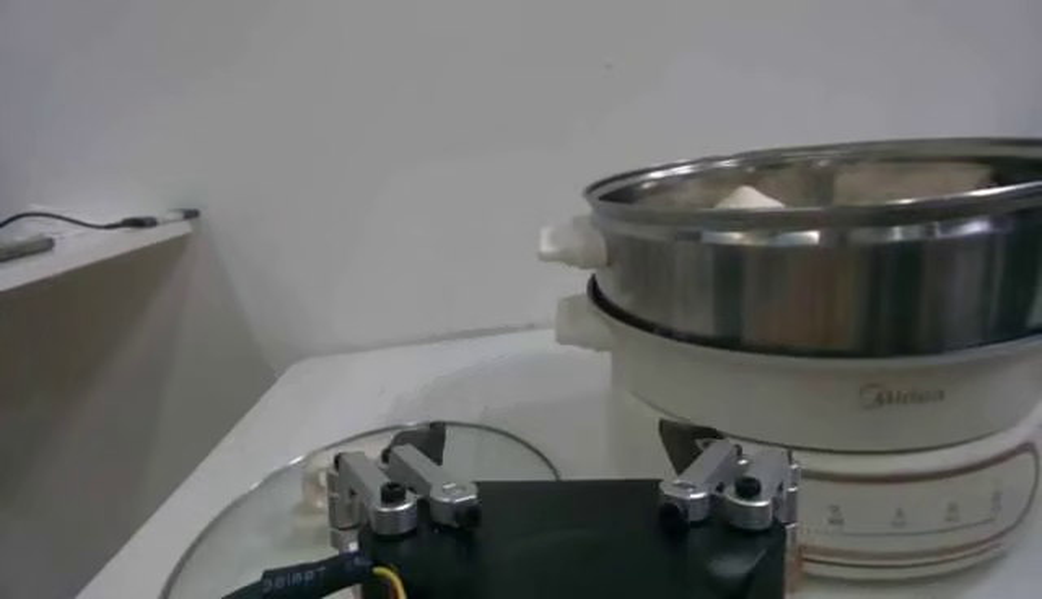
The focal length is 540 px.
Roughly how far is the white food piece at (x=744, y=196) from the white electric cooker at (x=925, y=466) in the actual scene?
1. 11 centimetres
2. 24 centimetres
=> 2
